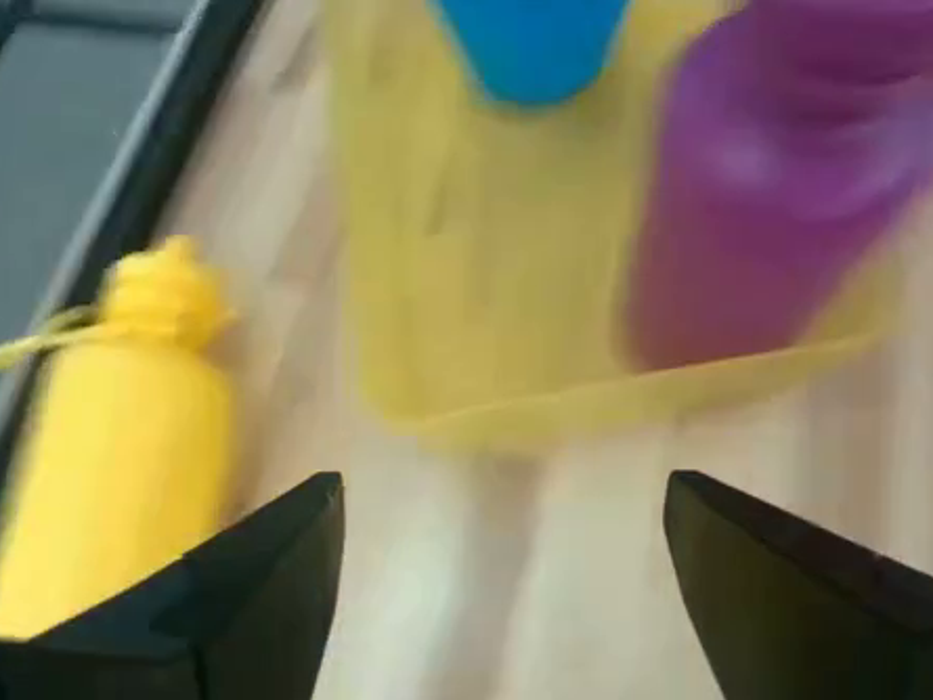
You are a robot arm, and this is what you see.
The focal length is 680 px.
[INFO] the blue bottle at x=531, y=40 target offset from the jaw tips: 2.2 cm right, 9.6 cm up and 23.4 cm forward
[INFO] the yellow bottle at x=122, y=470 left or right of hand: Left
[INFO] the yellow tray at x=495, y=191 along-axis offset from the gripper tips: 25.0 cm
[INFO] sideways offset of the purple bottle at x=801, y=116 from fingertips: 6.7 cm right
[INFO] the purple bottle at x=801, y=116 offset above or below gripper aim (wrist camera): 6.0 cm up
[INFO] Image-frame vertical shift to point the gripper at the yellow tray: Up
